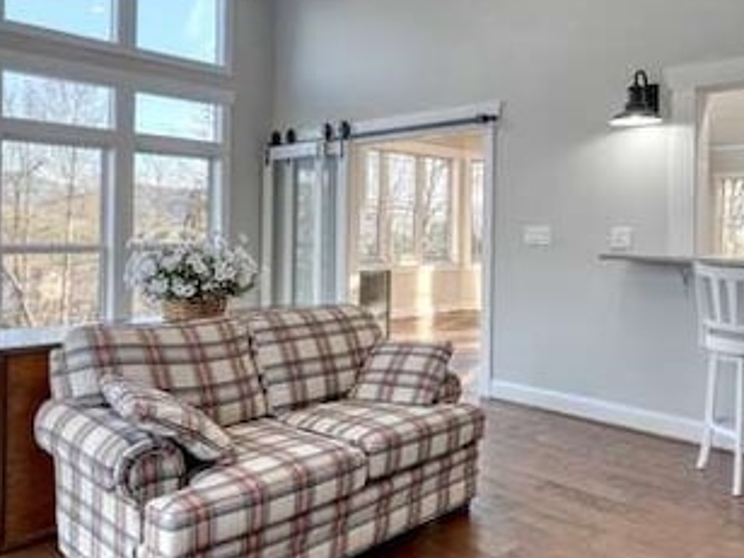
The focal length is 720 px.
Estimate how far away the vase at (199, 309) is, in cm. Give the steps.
Endpoints: (161, 310), (228, 307)
Actual span ≈ 30.8 cm
Span in the image = √((228 - 161)² + (310 - 307)²) = 67 px
Depth = focal length × actual span / span in the image = 720 × 30.8 / 67 = 331.0 cm
